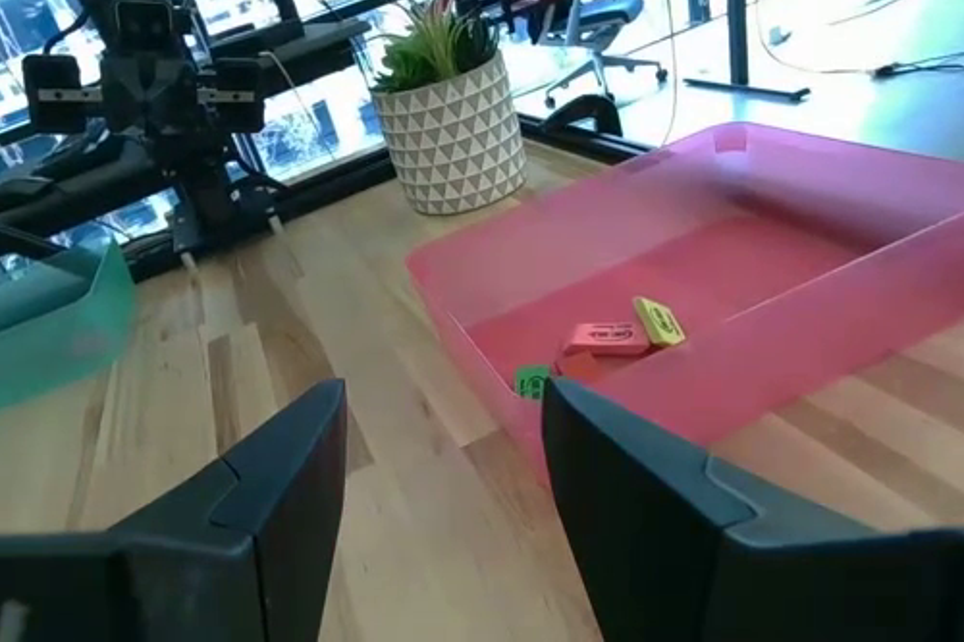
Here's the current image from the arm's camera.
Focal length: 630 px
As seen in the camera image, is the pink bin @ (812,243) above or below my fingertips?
above
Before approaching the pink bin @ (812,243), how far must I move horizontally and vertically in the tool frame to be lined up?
right: 254 millimetres and down: 52 millimetres
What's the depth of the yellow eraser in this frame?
about 357 millimetres
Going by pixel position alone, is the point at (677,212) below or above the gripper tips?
above
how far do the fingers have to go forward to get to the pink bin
about 286 millimetres
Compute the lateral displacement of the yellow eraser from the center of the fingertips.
right: 142 millimetres
